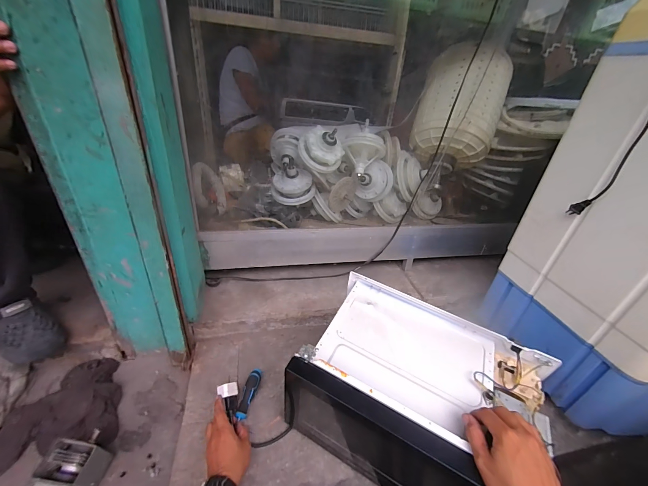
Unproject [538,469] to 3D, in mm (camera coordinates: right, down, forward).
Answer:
(267, 282, 341)

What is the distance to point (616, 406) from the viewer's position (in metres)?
0.60

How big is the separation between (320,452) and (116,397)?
20.36 inches

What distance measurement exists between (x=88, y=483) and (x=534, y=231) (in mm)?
1129

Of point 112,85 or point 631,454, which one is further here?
point 631,454

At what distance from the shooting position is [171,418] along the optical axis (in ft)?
2.17

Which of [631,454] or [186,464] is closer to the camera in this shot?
[186,464]

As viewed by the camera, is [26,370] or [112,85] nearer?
[112,85]

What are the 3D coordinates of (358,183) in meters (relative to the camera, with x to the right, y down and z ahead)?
(0.116, -0.199, 0.916)

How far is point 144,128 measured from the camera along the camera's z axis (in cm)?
48.7

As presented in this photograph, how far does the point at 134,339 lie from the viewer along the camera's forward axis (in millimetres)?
763

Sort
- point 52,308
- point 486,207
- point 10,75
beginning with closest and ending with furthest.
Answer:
point 10,75, point 52,308, point 486,207

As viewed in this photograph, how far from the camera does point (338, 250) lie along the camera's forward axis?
95.9cm

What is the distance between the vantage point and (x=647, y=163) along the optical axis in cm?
49.8

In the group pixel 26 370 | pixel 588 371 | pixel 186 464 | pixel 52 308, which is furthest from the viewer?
pixel 52 308

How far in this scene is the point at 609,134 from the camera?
1.824 ft

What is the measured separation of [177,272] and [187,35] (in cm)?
78.9

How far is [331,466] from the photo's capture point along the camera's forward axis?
57.3 cm

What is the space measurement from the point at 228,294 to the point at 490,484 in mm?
761

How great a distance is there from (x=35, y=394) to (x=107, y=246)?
463 mm

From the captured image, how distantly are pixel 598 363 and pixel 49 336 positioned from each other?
125.4 centimetres

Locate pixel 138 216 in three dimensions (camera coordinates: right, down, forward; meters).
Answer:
(-0.354, -0.051, 0.522)

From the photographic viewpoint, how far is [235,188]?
1.11 meters
